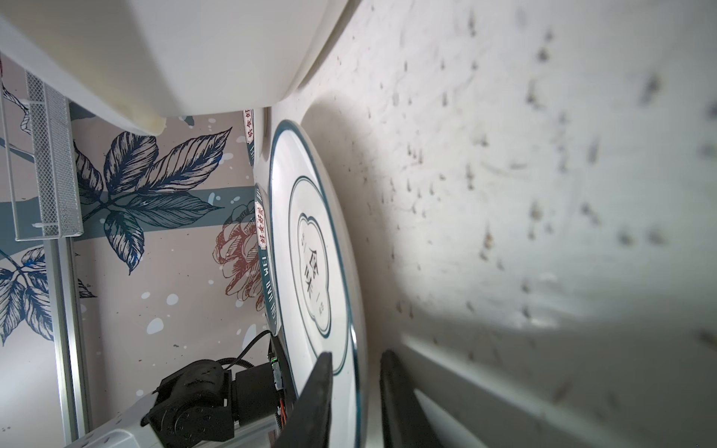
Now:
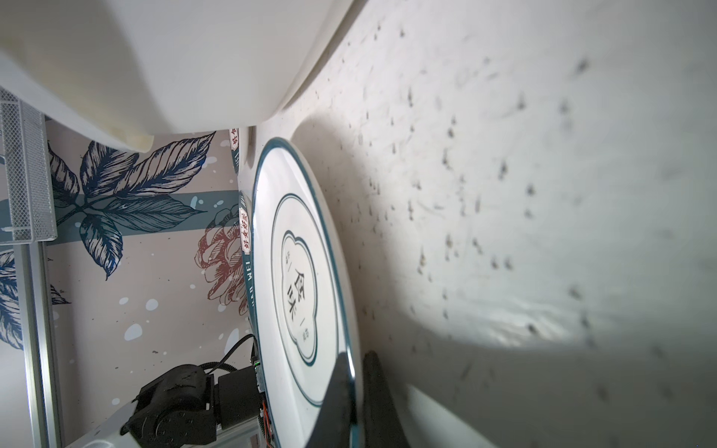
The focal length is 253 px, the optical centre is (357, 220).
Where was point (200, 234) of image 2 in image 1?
[217, 230]
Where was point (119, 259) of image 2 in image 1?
[141, 254]
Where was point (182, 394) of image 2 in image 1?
[201, 389]
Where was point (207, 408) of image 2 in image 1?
[224, 404]
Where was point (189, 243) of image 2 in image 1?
[207, 239]
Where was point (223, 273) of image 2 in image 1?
[240, 268]
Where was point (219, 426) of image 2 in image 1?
[236, 422]
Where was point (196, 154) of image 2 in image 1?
[213, 150]
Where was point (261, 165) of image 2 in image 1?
[274, 153]
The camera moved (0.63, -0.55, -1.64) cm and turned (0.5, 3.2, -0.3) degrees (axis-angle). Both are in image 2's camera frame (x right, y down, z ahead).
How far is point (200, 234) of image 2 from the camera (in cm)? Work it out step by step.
Same point in image 1: (217, 230)
Lens distortion: small
Corrected for the turn = (217, 230) rotated by (-0.5, -3.2, 0.3) degrees = (198, 232)
Shift in x = 198 - 200 = -2 px, too small to triangulate
Depth by eye ~ 61.8 cm
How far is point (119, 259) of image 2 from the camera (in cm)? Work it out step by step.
Same point in image 1: (141, 254)
Lens distortion: small
Corrected for the turn = (141, 254) rotated by (-0.5, -3.2, 0.3) degrees = (115, 257)
Shift in x = 115 - 119 = -4 px, too small to triangulate
Depth by eye ~ 54.7 cm
